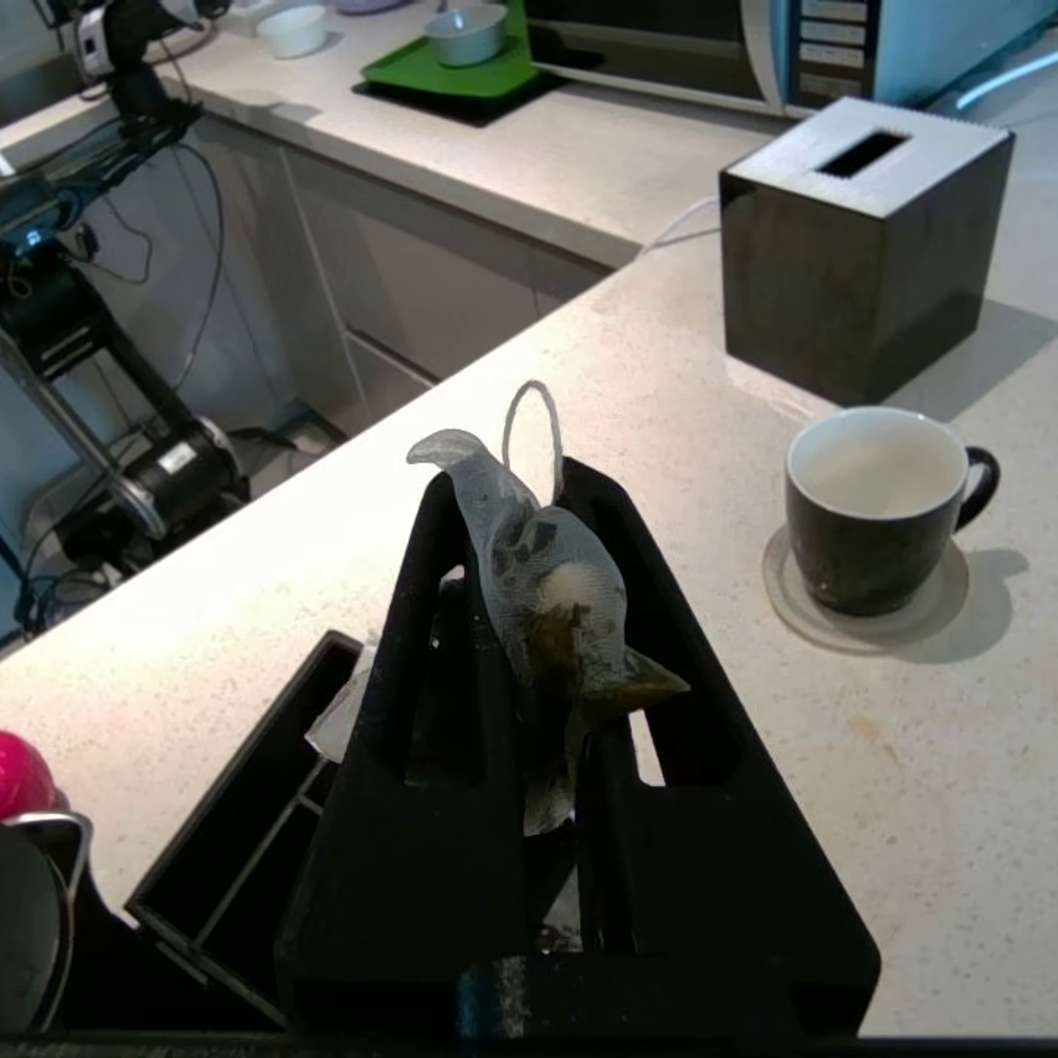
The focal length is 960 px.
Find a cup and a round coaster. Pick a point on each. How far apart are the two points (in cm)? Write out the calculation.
Cup: pixel (882, 494), depth ≈ 50.1 cm
Round coaster: pixel (829, 629), depth ≈ 54.8 cm
Gap in the image plane ≈ 7.5 cm
Depth gap = 54.8 − 50.1 = 4.7 cm
Distance = √(gap in the image plane² + depth gap²) = √(7.5² + 4.7²) = 8.9 cm
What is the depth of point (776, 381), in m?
0.699
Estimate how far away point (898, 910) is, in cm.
44.0
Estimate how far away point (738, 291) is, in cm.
67.9
